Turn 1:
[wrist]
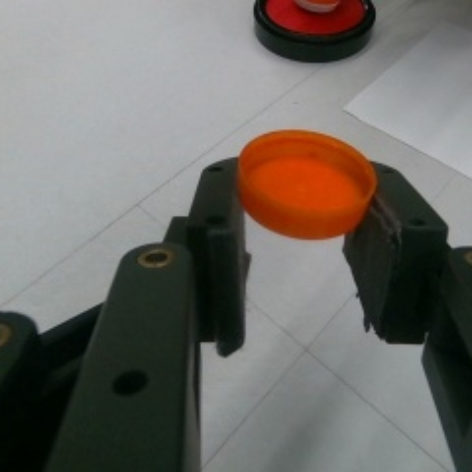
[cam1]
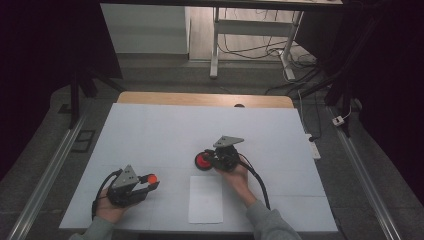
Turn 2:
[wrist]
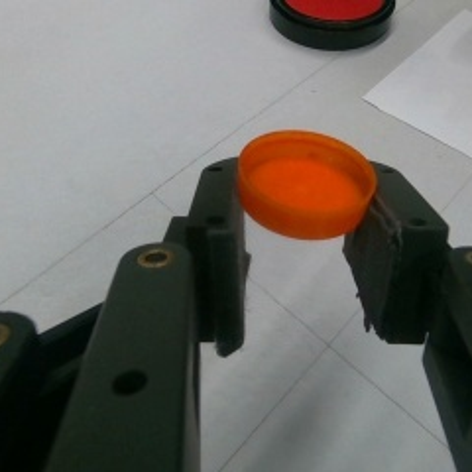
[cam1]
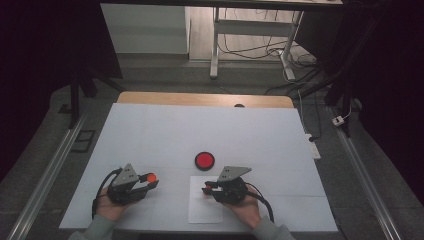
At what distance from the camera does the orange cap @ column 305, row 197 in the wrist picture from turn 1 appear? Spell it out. Ninety-nine millimetres
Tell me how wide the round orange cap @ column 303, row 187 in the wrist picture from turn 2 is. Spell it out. Thirty-one millimetres
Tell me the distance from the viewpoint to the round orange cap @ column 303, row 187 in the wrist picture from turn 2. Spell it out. Ninety-seven millimetres
